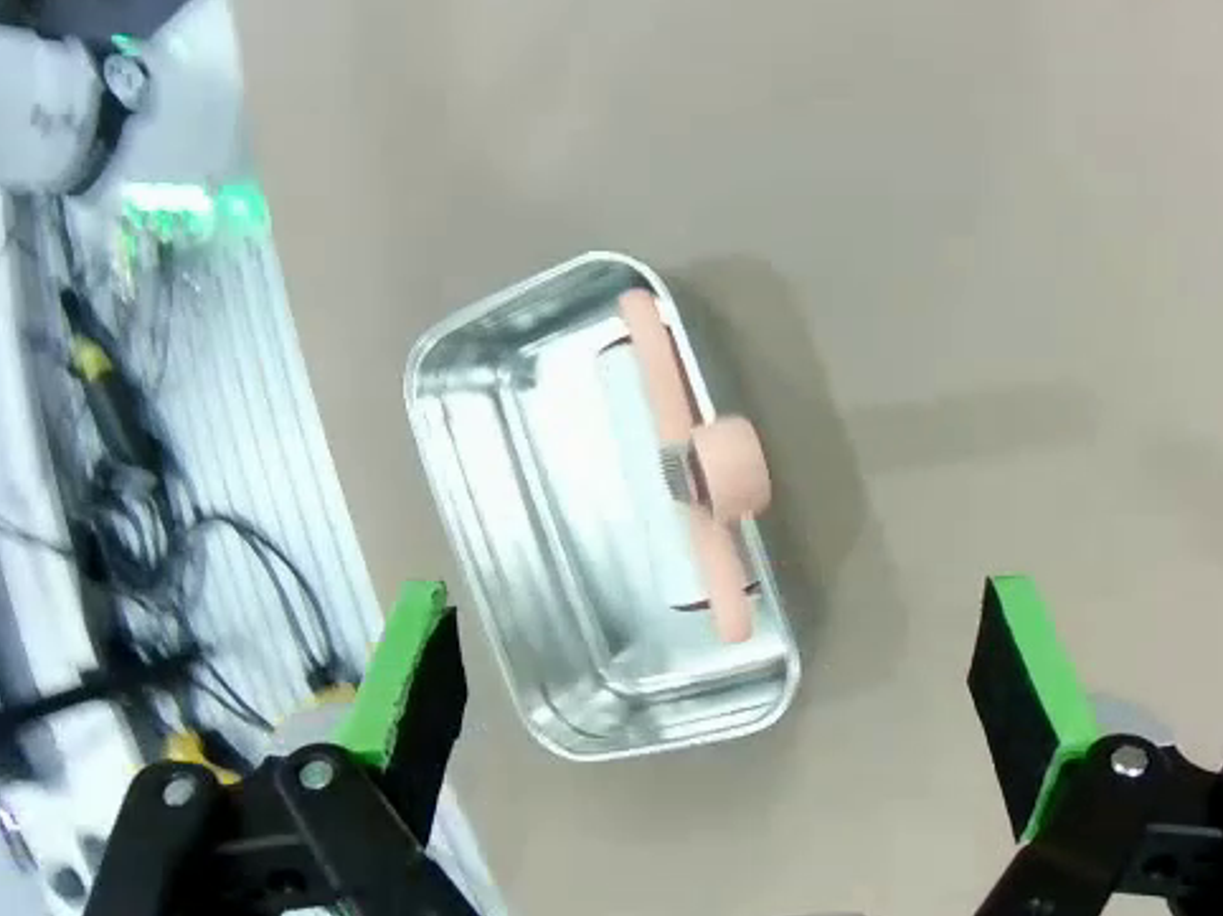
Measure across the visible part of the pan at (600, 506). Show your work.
Actual span ≈ 18.8 cm
Edges: (513, 284), (682, 747)
Span in pixels = sqrt((682 - 513)^2 + (747 - 284)^2) = 493 px
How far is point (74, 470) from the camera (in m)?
0.775
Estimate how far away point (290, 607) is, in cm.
68.2
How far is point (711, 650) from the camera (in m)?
0.381
